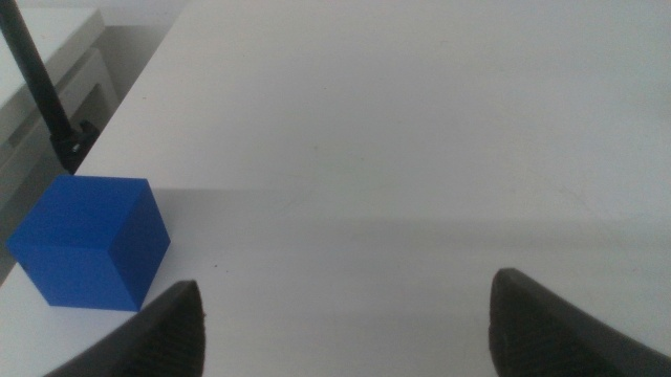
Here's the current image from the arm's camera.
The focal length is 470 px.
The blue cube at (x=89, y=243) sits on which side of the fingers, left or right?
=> Looks like left.
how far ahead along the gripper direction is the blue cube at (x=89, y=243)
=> 3.5 inches.
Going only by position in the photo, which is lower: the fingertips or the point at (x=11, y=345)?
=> The point at (x=11, y=345) is lower in the photo.
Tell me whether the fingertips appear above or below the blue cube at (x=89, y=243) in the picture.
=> The fingertips appear below the blue cube at (x=89, y=243) in the picture.
